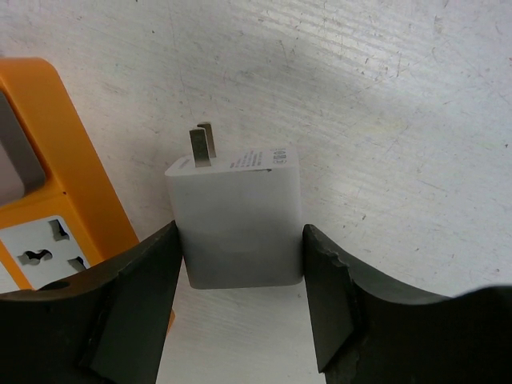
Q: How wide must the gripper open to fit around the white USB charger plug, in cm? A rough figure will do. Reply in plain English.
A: Close to 5 centimetres.
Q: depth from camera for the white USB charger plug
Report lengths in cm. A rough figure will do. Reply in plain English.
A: About 12 centimetres.
